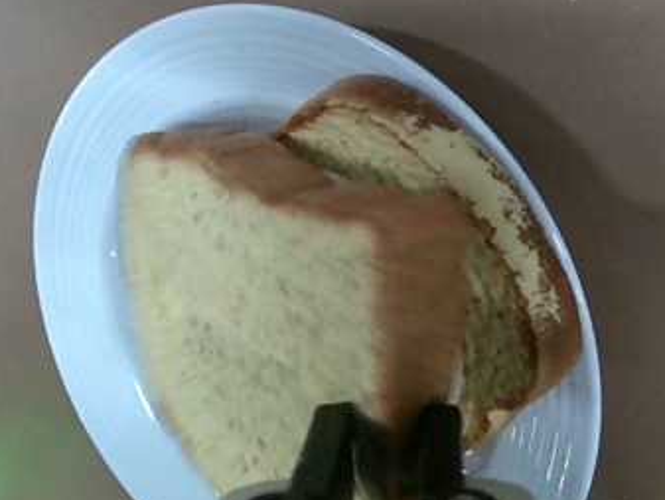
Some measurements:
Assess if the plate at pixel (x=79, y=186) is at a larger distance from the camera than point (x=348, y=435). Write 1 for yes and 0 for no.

1

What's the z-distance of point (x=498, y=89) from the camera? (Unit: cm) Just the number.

22.3

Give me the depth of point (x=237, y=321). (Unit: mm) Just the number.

198

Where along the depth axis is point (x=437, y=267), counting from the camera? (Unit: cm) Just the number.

15.6

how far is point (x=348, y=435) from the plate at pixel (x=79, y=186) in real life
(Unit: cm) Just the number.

17.2

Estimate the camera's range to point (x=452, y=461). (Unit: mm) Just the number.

138

